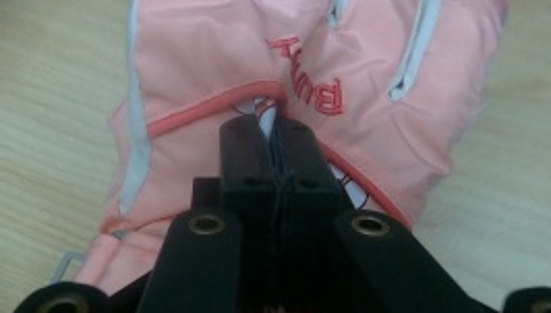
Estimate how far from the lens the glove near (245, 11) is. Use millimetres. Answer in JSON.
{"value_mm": 122}
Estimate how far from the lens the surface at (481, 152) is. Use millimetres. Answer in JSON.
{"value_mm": 230}
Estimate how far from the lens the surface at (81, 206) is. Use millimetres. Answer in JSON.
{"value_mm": 209}
